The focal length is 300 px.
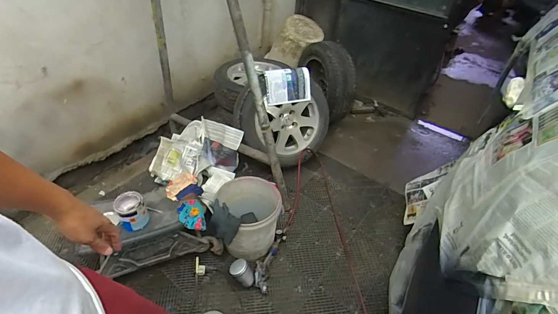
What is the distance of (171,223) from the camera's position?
1.224 meters

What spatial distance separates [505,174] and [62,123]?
1960 mm

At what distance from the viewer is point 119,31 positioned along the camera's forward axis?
1649 millimetres

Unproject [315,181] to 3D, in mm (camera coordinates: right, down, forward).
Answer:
(217, 146, 1829)

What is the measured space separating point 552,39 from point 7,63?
87.36 inches

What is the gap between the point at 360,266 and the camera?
1450 mm

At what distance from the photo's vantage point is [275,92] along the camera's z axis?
166.2cm

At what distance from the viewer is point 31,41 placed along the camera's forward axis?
1.343 meters

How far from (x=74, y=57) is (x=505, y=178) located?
181.1 centimetres

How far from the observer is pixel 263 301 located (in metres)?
1.316

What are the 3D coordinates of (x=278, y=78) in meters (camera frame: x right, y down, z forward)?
(-0.005, -0.433, 1.679)

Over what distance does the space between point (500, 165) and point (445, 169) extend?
2.221 ft

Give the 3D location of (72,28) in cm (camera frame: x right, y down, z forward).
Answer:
(-96.7, -60.4, 142.6)

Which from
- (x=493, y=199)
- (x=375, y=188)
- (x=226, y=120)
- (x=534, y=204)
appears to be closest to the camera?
(x=534, y=204)

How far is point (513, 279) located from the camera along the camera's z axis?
0.465 metres

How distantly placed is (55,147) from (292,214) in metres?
1.368

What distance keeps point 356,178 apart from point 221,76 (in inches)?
41.71

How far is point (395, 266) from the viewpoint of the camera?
4.693ft

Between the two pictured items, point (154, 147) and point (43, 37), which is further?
point (154, 147)

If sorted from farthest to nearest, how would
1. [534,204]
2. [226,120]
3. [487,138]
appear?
[226,120] → [487,138] → [534,204]

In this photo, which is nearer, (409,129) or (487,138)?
(487,138)

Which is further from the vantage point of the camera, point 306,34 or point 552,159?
point 306,34

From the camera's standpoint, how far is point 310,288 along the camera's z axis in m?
1.371
